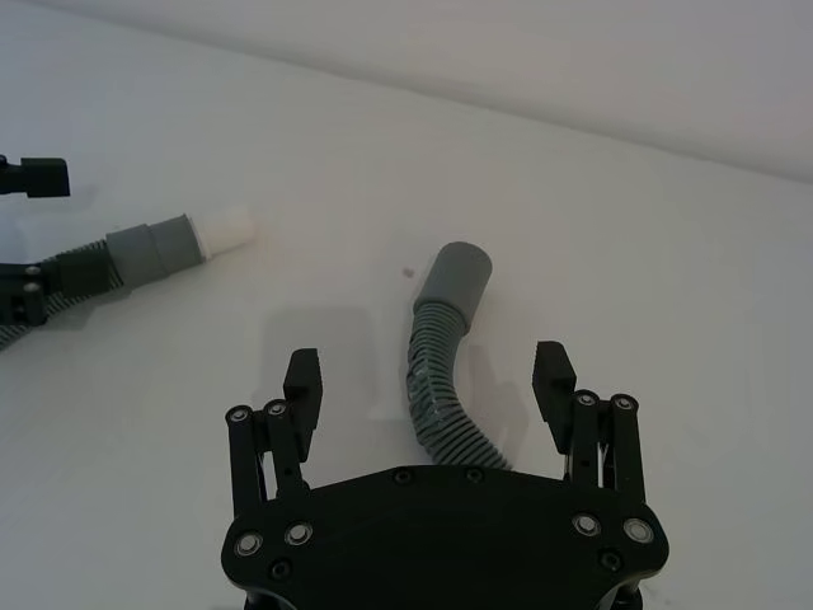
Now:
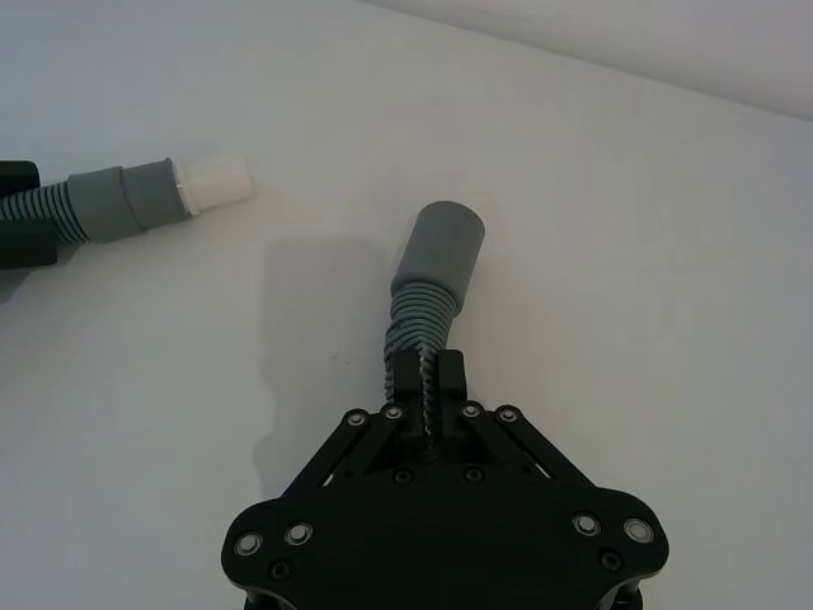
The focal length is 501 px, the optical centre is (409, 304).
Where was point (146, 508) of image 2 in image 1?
[169, 467]
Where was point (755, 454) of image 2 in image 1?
[650, 418]
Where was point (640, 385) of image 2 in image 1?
hidden
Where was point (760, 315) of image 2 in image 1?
[658, 314]
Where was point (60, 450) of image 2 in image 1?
[100, 425]
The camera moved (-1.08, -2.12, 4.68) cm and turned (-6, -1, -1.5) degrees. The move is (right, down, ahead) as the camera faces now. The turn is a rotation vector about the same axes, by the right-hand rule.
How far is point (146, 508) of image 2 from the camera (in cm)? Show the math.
Same point in image 1: (169, 467)
Lens distortion: small
With the camera's turn undone = (169, 467) rotated by (6, 1, 1.5) degrees = (183, 404)
Parallax in y = 404 - 508 = -104 px
Pixels from centre = 404 - 304 = 100 px
Depth = (focal length * move down - pixels from centre * move ahead) / parallax = (501 * (-2.12) - 100 * 4.68) / (-104) = (-1062.12 - 468) / (-104) = -1530.12 / (-104) = 14.7 cm
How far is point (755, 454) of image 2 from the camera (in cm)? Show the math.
Same point in image 1: (650, 418)
Lens distortion: small
With the camera's turn undone = (650, 418) rotated by (6, 1, 1.5) degrees = (654, 371)
Parallax in x = 654 - 755 = -101 px
Pixels from centre = 654 - 409 = 245 px
Depth = (focal length * move right - pixels from centre * move ahead) / parallax = (501 * (-1.08) - 245 * 4.68) / (-101) = (-541.08 - 1146.6) / (-101) = -1687.68 / (-101) = 16.7 cm
